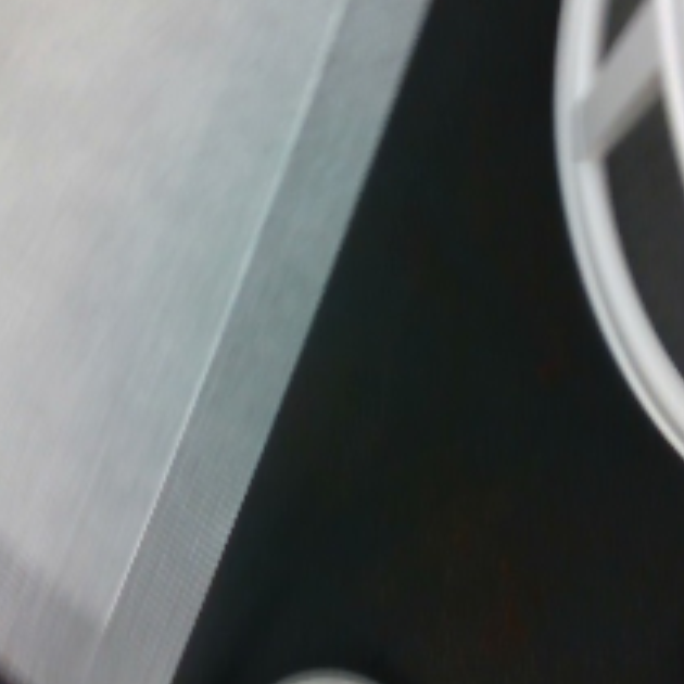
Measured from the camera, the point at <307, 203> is 45.3 cm away.
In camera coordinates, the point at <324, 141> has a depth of 45.4 cm.
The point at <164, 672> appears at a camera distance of 44.5 cm.
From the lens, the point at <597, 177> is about 42.3 cm away.
